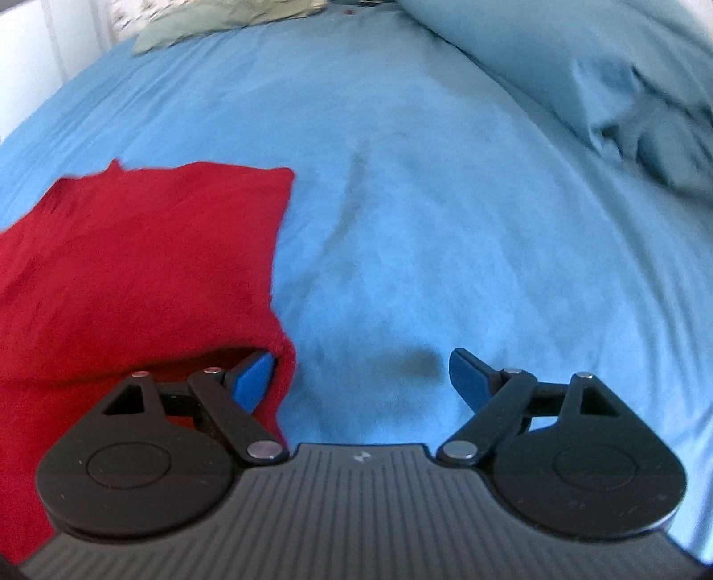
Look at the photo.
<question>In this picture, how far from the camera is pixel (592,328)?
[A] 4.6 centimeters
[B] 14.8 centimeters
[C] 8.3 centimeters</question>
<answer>B</answer>
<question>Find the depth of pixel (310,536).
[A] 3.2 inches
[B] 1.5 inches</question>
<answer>B</answer>
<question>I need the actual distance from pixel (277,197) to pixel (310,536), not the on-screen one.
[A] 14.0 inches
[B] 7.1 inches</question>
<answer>B</answer>
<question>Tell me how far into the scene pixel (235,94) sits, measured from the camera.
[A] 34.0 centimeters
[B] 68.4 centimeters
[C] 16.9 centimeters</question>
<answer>A</answer>
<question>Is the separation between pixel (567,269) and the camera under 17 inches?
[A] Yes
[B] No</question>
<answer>A</answer>
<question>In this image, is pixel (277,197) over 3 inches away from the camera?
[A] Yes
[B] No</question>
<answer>A</answer>
